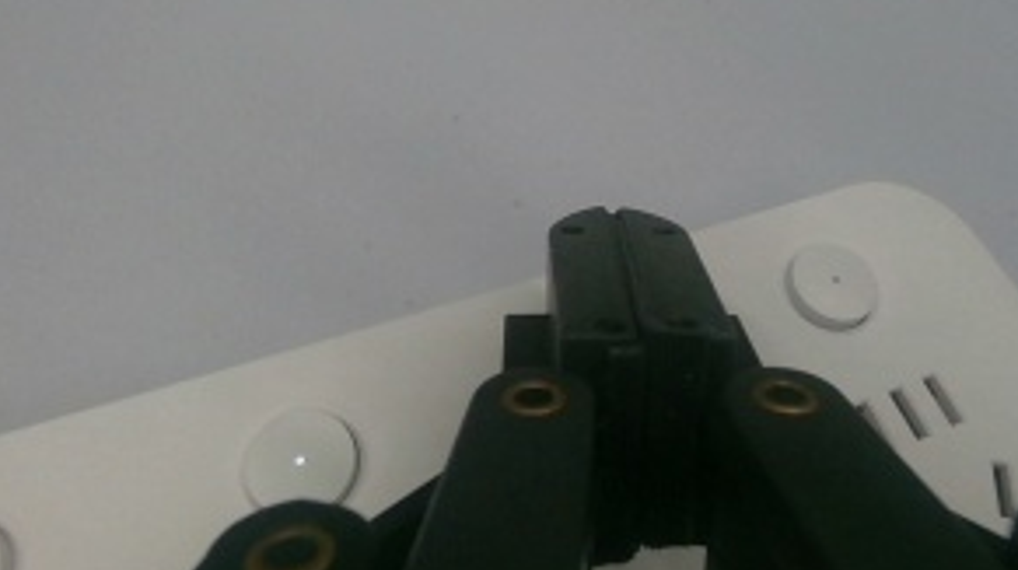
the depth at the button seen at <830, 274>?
0.121 m.
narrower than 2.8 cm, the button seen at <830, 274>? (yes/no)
Yes.
